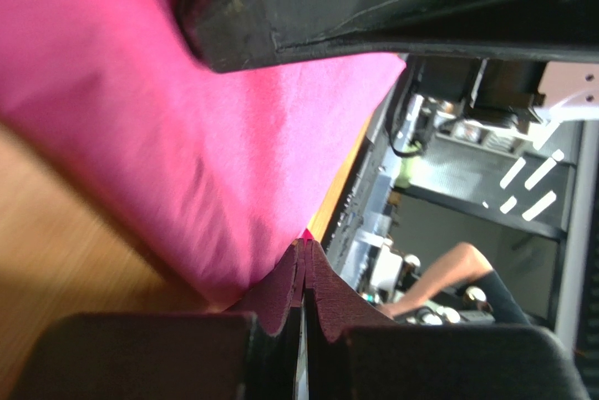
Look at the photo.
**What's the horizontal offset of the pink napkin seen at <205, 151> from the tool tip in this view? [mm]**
left 19 mm

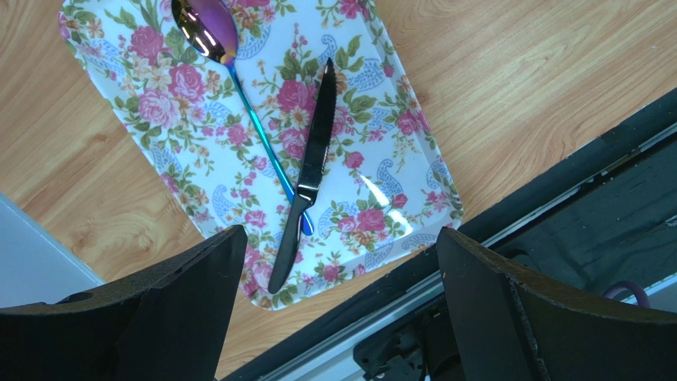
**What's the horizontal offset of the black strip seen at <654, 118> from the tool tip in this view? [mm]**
right 252 mm

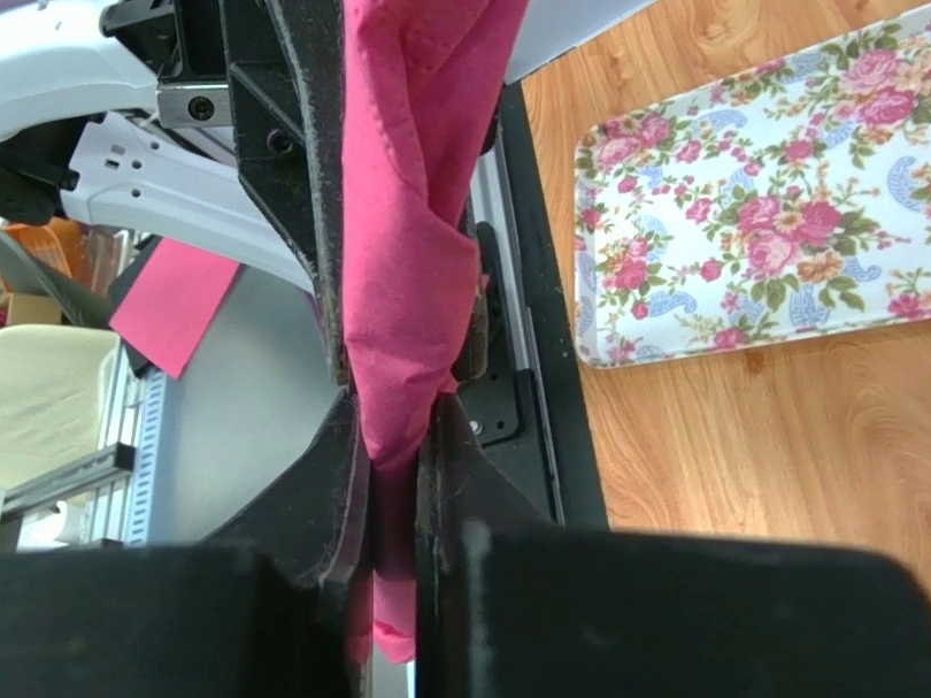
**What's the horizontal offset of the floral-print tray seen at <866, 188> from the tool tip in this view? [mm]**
right 296 mm

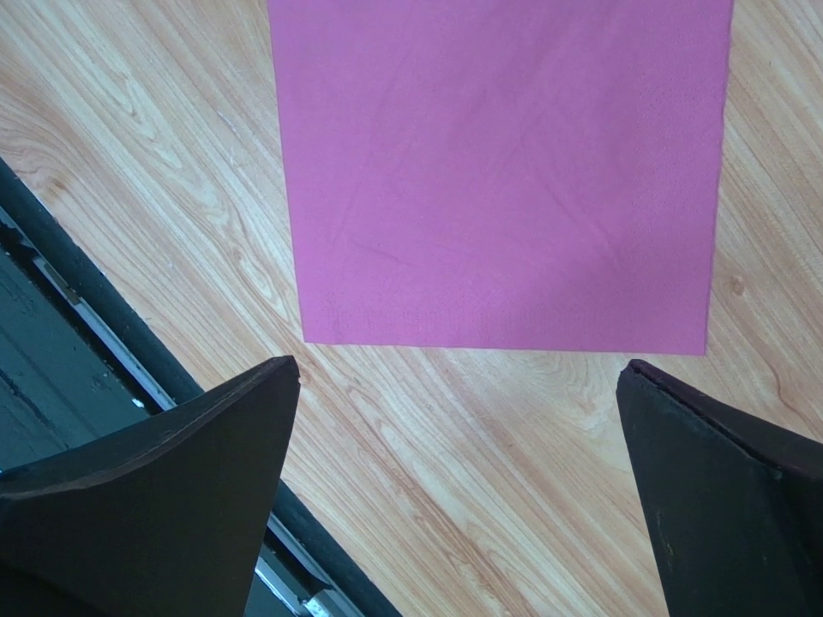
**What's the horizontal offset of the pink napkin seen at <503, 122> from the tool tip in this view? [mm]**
right 21 mm

